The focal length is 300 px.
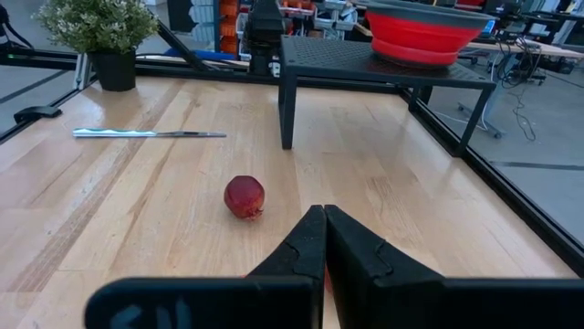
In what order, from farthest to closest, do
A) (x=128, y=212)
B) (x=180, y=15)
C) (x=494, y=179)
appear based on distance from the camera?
1. (x=180, y=15)
2. (x=494, y=179)
3. (x=128, y=212)

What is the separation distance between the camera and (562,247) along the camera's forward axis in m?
0.347

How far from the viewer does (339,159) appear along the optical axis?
1.558ft

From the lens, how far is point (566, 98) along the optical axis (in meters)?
3.831

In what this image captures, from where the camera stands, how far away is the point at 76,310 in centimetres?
23.8

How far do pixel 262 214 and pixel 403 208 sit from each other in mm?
187

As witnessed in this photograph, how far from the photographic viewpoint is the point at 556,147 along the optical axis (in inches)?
100.91

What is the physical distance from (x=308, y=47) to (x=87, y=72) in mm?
467

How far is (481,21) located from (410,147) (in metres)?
0.218

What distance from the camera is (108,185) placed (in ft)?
1.205

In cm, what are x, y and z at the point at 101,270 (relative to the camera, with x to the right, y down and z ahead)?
(-17.7, 9.7, 26.9)

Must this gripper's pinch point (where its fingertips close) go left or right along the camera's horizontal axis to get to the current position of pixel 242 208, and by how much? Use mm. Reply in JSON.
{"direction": "left", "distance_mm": 67}

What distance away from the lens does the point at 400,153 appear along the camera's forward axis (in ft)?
1.682

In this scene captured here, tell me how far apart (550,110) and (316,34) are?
10.211ft

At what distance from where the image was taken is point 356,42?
1.914 ft

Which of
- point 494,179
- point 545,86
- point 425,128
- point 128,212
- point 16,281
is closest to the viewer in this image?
point 16,281

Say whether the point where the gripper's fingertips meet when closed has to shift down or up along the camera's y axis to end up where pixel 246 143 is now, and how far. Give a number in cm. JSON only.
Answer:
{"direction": "up", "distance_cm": 5.4}

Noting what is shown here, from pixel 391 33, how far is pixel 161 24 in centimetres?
48.8

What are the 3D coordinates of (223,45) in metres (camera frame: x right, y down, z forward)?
(-0.620, -1.065, 2.600)

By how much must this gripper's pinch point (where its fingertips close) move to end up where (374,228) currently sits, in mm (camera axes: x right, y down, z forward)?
(87, 56, 245)

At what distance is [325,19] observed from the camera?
2.059 m

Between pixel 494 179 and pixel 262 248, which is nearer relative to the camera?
pixel 262 248

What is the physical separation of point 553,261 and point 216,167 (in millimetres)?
433

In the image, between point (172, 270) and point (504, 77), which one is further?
point (504, 77)

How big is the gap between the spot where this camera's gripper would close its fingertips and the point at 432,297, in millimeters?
73

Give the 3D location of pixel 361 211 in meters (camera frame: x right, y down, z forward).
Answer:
(0.088, 0.059, 0.377)
